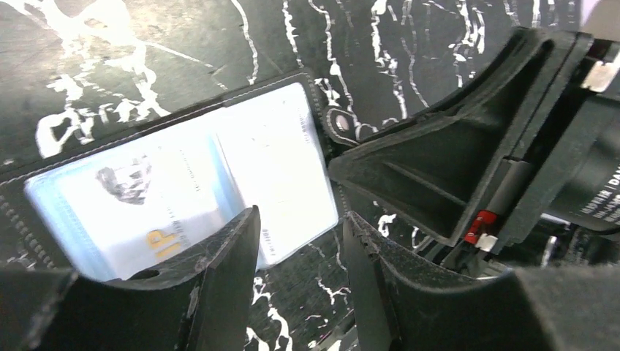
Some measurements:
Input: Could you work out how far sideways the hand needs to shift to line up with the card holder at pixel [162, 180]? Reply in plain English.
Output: Estimate: 64 millimeters to the left.
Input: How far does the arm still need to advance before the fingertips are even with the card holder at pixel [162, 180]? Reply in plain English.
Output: About 12 millimeters along the axis.
